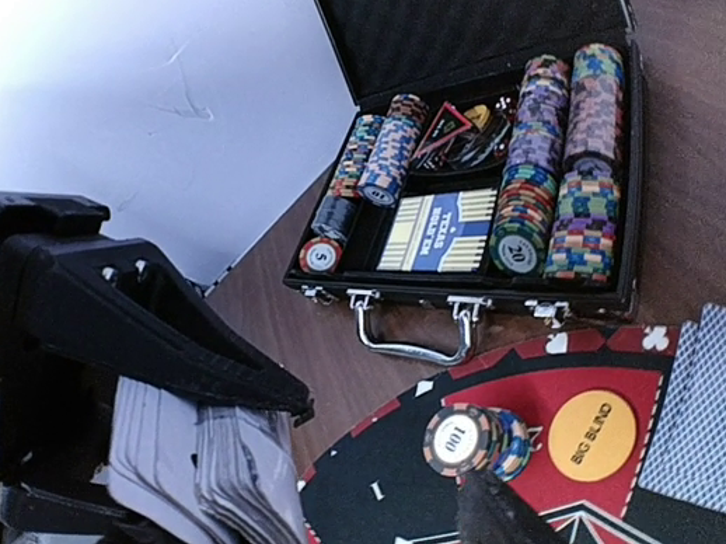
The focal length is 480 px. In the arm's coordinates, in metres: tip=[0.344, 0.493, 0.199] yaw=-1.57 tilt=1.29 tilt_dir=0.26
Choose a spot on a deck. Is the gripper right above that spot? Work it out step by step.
Deck: pixel (216, 470)
Spot straight below the gripper: (328, 498)
Offset right in the picture ≈ -0.009 m
Offset up in the picture ≈ 0.002 m
Picture right, in the arm's axes = (cos(yaw), sin(yaw)) = (cos(-1.57), sin(-1.57)) = (0.001, -1.000)
Picture up, in the arm's axes = (-sin(yaw), cos(yaw)) = (1.000, 0.001)
Move = offset right · picture right + offset up · picture up = -0.009 · (0.001, -1.000) + 0.002 · (1.000, 0.001) = (0.002, 0.009) m
Goal = tip + move = (0.344, 0.493) + (0.002, 0.009) = (0.346, 0.502) m
Length of the move = √(0.002² + 0.009²) = 0.009 m
Lined up (within 0.02 m)? 0.009 < 0.02, so yes
